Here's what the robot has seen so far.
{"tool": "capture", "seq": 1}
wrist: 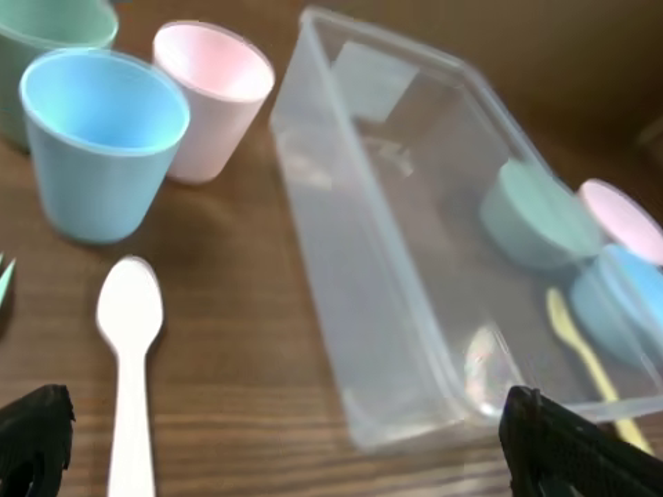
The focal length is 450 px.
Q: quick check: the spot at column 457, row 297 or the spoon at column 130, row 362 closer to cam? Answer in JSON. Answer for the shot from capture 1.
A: {"estimate": "spoon at column 130, row 362"}
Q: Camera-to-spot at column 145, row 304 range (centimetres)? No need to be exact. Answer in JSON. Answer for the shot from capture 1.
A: {"estimate_cm": 23}
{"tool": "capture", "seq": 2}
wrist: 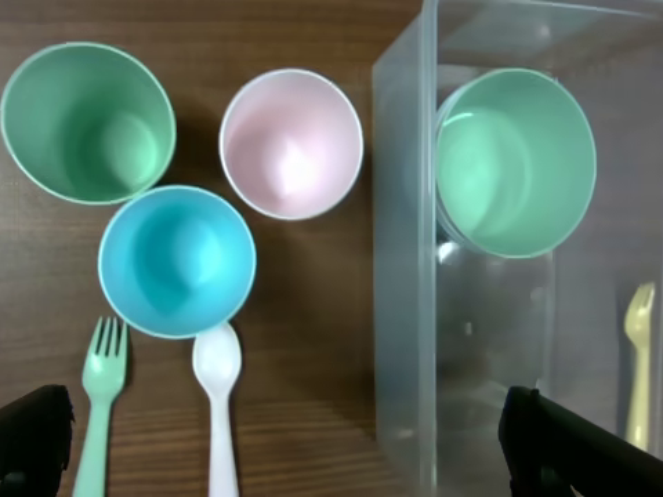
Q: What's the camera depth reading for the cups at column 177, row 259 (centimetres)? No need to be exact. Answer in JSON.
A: {"estimate_cm": 29}
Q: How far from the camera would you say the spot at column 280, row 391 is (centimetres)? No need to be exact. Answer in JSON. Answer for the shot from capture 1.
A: {"estimate_cm": 25}
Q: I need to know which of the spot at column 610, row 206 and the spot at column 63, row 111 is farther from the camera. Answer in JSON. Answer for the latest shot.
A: {"estimate": "spot at column 610, row 206"}
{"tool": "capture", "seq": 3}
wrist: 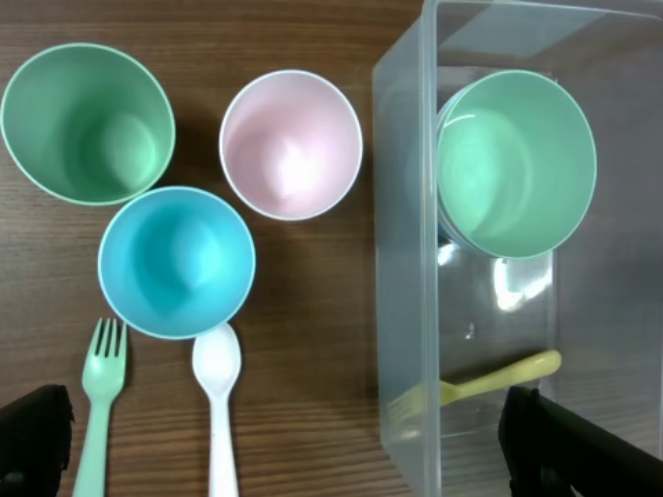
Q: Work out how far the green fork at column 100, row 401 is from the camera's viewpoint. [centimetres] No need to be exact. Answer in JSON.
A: {"estimate_cm": 28}
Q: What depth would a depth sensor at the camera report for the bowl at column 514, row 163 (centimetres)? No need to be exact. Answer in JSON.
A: {"estimate_cm": 35}
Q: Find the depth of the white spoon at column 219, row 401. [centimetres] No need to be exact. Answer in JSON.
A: {"estimate_cm": 30}
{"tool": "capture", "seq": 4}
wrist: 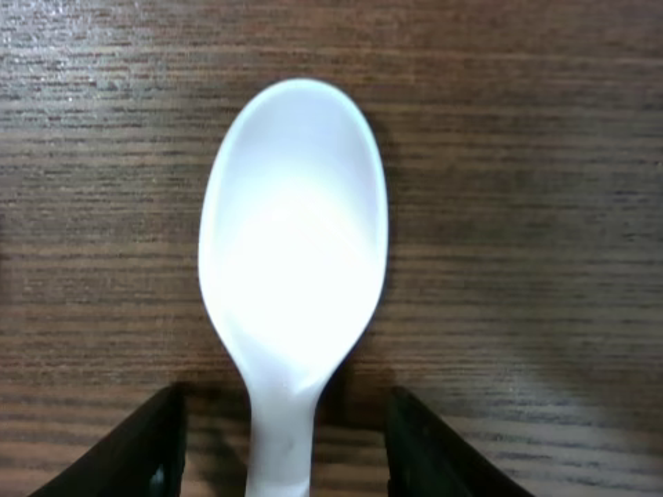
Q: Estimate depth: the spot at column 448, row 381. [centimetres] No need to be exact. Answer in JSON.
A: {"estimate_cm": 10}
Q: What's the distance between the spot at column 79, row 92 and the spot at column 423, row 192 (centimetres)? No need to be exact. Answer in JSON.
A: {"estimate_cm": 6}
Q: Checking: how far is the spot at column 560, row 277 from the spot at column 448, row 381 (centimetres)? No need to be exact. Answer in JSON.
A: {"estimate_cm": 3}
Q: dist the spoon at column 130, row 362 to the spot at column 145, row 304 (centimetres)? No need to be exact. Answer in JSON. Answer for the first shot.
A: {"estimate_cm": 3}
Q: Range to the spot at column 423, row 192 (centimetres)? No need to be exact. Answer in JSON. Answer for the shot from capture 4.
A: {"estimate_cm": 9}
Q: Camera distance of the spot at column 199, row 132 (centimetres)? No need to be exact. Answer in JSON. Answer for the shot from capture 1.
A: {"estimate_cm": 27}
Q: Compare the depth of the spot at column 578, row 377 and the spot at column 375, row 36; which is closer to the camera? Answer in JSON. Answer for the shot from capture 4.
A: {"estimate": "spot at column 375, row 36"}
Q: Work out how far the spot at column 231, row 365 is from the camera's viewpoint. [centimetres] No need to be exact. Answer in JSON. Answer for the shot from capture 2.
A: {"estimate_cm": 30}
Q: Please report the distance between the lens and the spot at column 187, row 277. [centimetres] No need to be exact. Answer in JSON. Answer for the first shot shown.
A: {"estimate_cm": 27}
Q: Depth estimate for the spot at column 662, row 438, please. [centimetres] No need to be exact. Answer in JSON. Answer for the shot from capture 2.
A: {"estimate_cm": 32}
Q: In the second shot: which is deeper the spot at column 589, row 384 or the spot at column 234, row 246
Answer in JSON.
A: {"estimate": "spot at column 589, row 384"}
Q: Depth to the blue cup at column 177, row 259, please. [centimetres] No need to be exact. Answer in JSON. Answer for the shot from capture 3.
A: {"estimate_cm": 29}
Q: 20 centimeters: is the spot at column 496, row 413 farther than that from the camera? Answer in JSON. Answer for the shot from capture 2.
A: {"estimate": true}
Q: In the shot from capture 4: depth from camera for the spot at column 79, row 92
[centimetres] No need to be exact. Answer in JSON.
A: {"estimate_cm": 7}
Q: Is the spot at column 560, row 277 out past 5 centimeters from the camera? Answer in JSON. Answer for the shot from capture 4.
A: {"estimate": true}
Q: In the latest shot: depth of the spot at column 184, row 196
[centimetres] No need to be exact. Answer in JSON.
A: {"estimate_cm": 8}
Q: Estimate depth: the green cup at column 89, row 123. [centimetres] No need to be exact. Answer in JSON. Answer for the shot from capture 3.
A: {"estimate_cm": 26}
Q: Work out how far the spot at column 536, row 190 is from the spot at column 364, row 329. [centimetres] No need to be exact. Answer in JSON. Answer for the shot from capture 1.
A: {"estimate_cm": 21}
